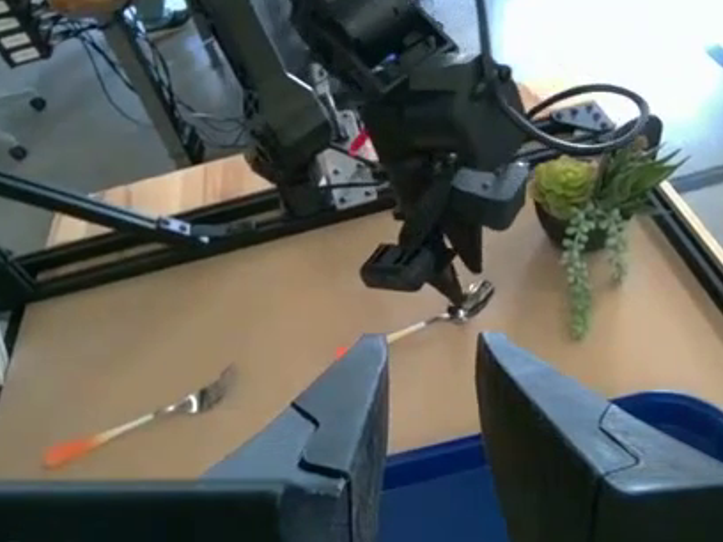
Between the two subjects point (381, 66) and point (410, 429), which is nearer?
point (381, 66)

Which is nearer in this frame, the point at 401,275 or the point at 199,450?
the point at 401,275

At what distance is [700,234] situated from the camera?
599mm

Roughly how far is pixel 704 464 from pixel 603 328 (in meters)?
0.54

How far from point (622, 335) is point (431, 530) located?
263mm

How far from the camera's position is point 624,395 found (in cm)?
51.4

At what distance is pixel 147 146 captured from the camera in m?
2.60

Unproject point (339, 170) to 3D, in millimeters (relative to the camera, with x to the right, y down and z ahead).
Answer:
(-27, -129, 748)

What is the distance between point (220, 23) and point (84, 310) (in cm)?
40.4

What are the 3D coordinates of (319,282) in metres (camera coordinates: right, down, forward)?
(-0.048, 0.013, 0.683)

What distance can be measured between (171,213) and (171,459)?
1.213ft

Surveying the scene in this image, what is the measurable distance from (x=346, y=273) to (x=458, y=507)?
0.30 m

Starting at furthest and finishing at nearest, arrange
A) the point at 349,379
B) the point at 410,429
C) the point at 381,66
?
the point at 410,429, the point at 381,66, the point at 349,379

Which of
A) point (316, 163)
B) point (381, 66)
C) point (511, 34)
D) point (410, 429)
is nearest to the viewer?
point (381, 66)

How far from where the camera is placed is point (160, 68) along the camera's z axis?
191.6cm

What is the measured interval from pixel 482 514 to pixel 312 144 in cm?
39.5

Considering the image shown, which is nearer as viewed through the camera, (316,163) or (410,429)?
(410,429)

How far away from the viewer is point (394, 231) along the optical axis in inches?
28.04

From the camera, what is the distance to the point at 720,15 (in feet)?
8.67

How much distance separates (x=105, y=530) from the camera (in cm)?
3.5

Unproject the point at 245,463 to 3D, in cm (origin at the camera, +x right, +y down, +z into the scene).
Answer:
(-1.2, 2.0, 6.1)

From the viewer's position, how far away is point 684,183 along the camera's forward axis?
1993 millimetres

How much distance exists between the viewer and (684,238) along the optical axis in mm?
602
